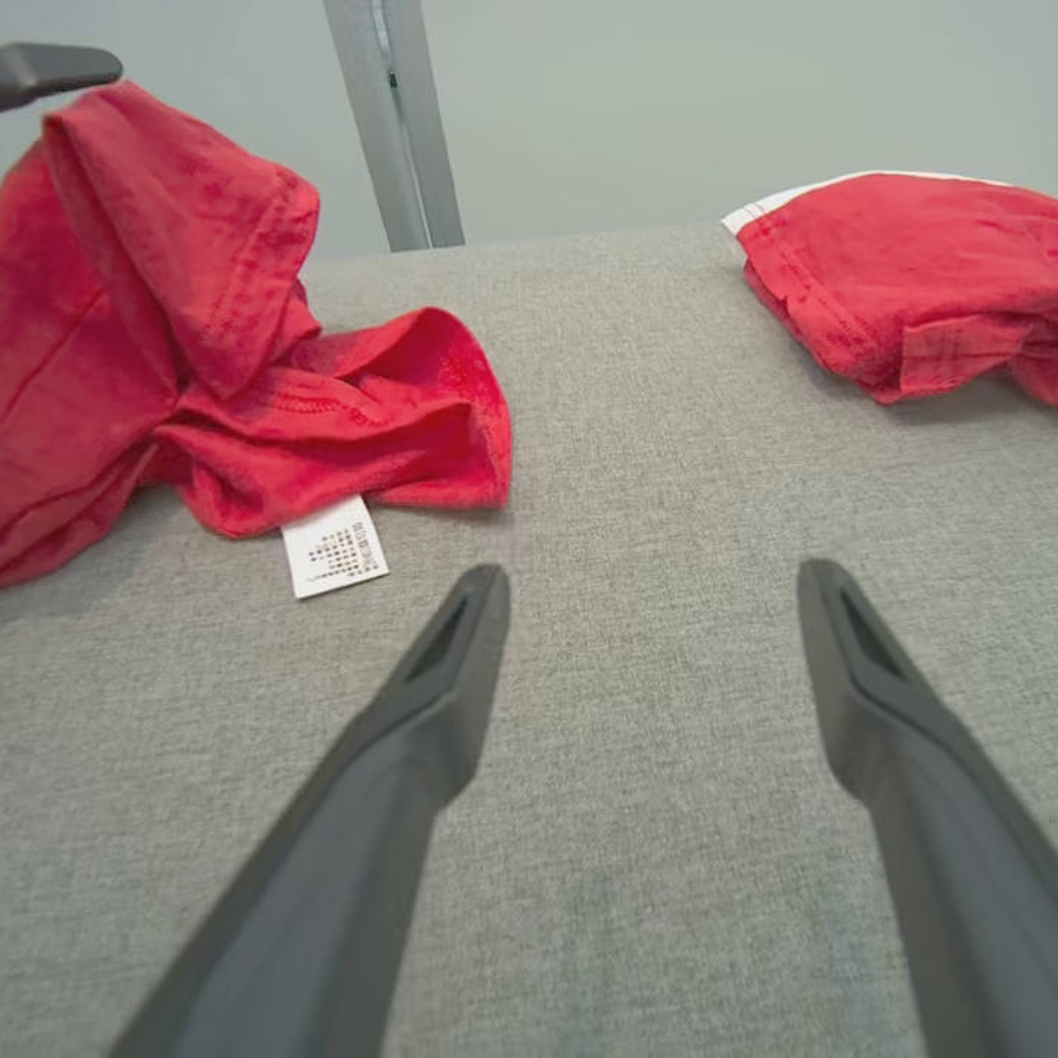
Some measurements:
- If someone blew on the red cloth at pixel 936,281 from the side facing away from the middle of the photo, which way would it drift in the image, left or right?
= left
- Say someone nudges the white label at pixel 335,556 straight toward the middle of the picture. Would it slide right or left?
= right
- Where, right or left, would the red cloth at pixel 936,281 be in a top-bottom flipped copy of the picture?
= right
